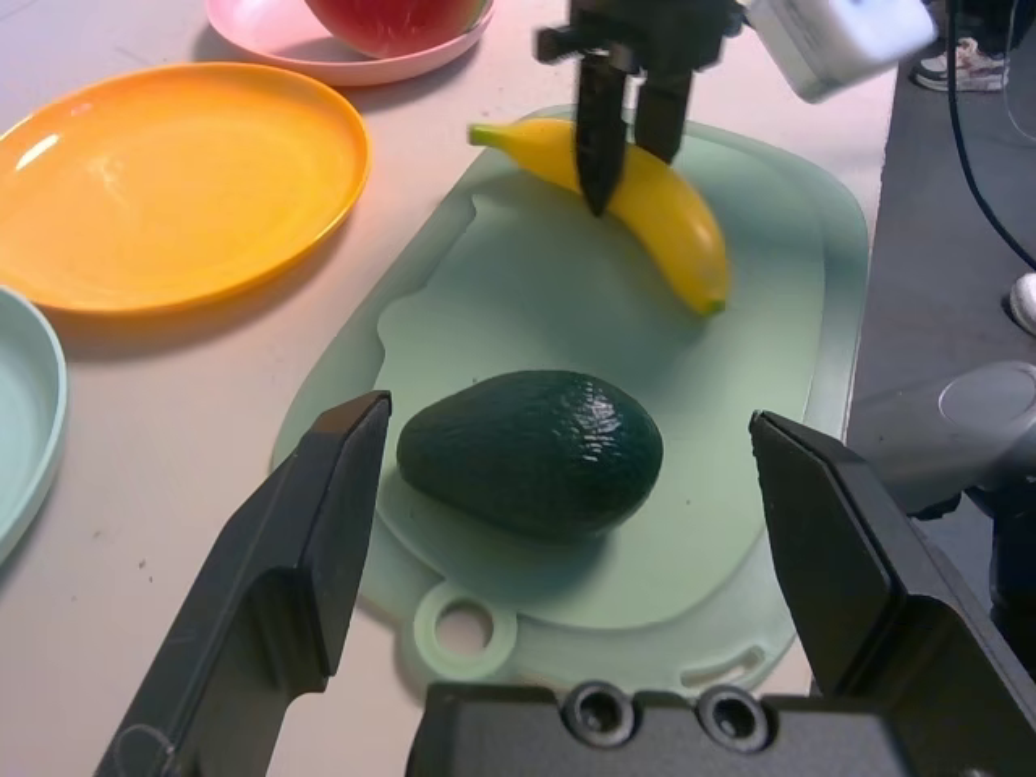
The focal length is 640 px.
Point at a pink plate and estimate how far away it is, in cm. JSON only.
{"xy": [279, 33], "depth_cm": 43.1}
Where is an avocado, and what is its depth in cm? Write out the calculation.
Pixel: (547, 454)
Edges: (425, 409), (649, 489)
Span in the image = √((649 − 425)² + (489 − 409)²) = 238 px
True span ≈ 7.6 cm
Depth = focal length × true span / span in the image = 640 × 7.6 / 238 = 20.4 cm
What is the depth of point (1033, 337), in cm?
121.0
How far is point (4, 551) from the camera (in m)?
0.219
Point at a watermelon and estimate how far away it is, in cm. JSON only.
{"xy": [379, 28], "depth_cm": 39.2}
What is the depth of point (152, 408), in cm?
26.9
